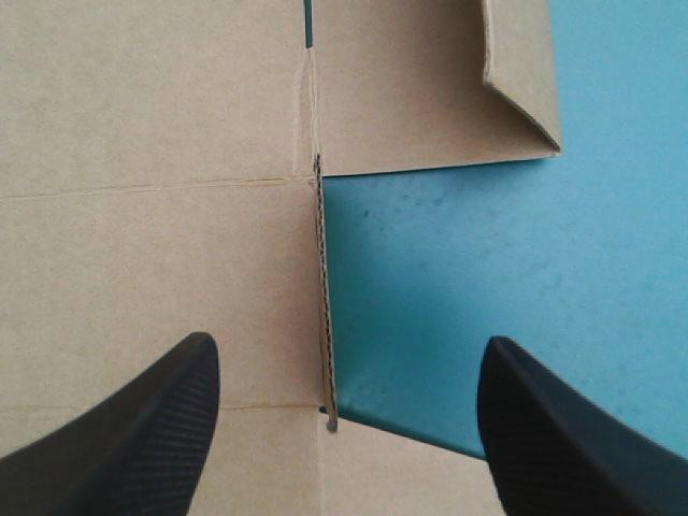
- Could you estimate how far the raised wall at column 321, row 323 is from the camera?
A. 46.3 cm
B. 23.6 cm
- B
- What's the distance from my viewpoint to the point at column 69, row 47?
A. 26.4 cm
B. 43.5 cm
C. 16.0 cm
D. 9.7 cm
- A
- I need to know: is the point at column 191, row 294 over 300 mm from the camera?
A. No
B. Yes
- A
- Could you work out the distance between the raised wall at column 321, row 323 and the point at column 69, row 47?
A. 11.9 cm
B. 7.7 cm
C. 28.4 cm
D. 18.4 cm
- D
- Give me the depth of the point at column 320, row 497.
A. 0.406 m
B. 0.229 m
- B
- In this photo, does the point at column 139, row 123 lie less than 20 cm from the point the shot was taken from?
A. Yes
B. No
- B
